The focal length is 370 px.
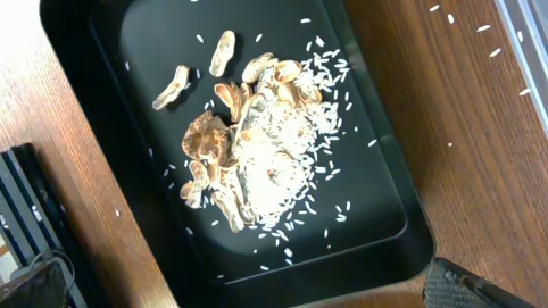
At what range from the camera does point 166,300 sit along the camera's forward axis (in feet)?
1.064

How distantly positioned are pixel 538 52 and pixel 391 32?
0.086 meters

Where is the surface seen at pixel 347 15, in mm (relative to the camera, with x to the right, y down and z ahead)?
(44, -83, 224)

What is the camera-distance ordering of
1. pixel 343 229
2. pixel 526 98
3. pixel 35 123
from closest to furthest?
1. pixel 526 98
2. pixel 343 229
3. pixel 35 123

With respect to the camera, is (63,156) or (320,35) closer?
(320,35)

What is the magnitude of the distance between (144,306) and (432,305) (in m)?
0.301

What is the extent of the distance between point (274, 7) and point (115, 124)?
0.473ft

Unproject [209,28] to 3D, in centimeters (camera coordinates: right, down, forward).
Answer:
(-4.6, -8.9, 26.0)

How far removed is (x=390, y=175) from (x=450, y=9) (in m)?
0.112

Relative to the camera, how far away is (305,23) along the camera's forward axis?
0.816 ft

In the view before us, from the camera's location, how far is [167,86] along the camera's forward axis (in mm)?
275

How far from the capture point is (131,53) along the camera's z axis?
275 millimetres

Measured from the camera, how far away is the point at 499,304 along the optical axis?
7.2cm

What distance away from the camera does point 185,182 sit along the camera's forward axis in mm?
292

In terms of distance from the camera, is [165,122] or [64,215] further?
[64,215]

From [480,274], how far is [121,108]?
0.291 m

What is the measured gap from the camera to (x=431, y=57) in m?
0.243

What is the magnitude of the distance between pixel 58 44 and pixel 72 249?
17.7cm

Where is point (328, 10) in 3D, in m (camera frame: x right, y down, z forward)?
(0.035, -0.094, 0.243)

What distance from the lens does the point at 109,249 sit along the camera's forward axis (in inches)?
12.70

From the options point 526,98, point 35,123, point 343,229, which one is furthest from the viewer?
point 35,123

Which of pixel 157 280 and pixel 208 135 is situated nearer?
pixel 208 135

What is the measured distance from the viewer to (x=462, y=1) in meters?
0.232
